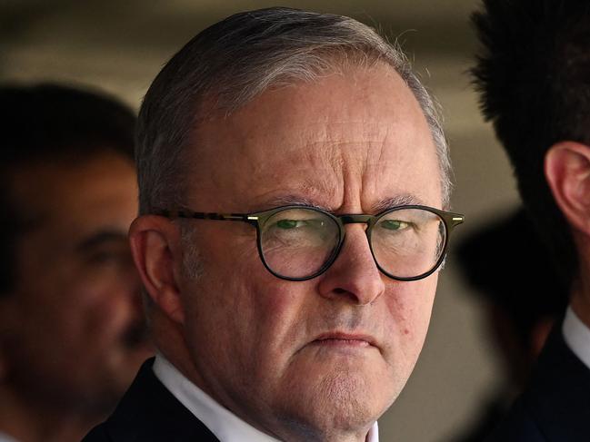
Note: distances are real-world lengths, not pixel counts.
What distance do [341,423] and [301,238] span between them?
0.30 metres

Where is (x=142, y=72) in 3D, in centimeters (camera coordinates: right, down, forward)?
(-46, -45, 740)

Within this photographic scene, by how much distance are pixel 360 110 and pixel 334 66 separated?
0.10 metres

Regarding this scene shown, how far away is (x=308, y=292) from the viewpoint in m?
3.86

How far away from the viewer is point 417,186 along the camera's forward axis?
409 cm

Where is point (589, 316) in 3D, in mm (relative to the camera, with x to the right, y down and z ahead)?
(567, 184, 4738)

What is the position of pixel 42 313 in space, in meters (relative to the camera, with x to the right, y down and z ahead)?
(-0.62, 0.23, 6.01)

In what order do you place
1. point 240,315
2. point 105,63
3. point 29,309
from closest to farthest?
point 240,315
point 29,309
point 105,63

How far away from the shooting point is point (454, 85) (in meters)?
8.20

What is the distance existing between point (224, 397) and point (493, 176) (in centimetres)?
457

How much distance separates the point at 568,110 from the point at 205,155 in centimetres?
101

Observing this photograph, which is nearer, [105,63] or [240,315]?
[240,315]

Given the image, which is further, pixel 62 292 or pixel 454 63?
pixel 454 63

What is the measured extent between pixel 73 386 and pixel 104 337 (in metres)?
0.14

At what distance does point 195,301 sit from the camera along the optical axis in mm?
4043

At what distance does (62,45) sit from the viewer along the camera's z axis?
7.24 meters

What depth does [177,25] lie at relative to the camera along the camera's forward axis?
289 inches

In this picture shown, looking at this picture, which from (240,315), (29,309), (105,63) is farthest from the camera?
(105,63)

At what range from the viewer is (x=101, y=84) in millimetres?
7305

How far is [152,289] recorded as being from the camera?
4.18 m

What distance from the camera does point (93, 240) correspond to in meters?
6.12

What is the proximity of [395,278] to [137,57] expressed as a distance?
3570mm

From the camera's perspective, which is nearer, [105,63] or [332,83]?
[332,83]
